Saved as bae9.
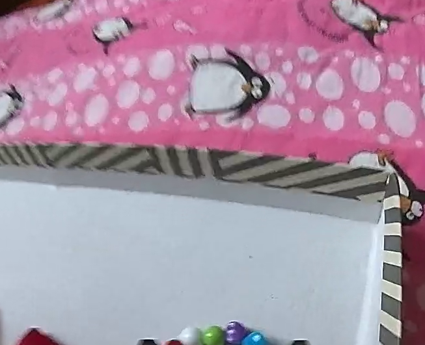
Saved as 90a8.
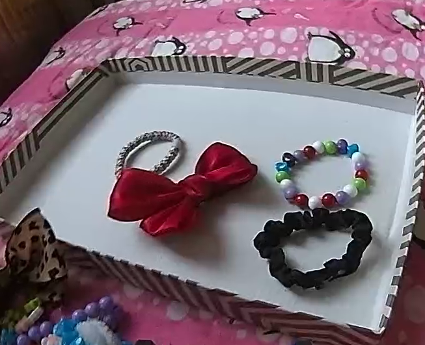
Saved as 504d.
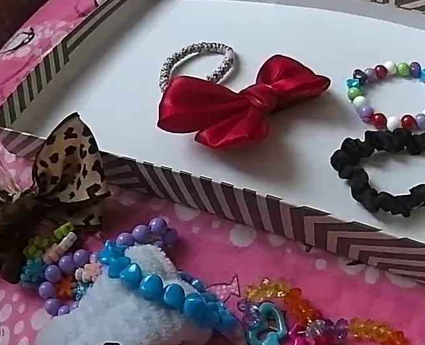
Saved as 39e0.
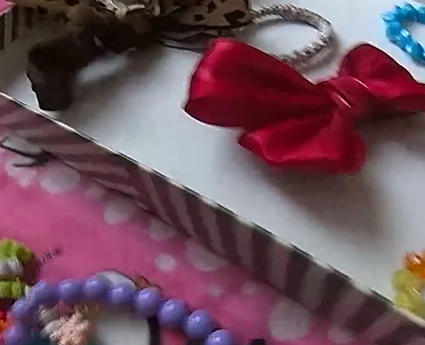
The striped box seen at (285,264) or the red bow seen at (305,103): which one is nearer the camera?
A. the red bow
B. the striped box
B
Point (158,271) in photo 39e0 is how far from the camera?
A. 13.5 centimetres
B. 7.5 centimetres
A
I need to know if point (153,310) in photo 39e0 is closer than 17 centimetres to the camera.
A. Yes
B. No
A
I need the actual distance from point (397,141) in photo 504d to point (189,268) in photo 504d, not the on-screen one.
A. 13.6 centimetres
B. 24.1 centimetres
A
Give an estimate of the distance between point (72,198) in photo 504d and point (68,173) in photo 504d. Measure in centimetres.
1.5 centimetres
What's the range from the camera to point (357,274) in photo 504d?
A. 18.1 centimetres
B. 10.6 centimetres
A
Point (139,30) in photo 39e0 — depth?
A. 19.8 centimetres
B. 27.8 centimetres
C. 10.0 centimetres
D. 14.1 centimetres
A
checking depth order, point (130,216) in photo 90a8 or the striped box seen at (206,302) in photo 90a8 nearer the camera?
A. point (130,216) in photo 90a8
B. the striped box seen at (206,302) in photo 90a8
B
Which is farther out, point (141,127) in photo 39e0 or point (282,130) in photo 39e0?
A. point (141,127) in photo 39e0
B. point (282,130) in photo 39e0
A
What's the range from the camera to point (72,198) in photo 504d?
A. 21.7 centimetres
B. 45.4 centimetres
A
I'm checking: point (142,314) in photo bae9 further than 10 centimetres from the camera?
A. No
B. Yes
B
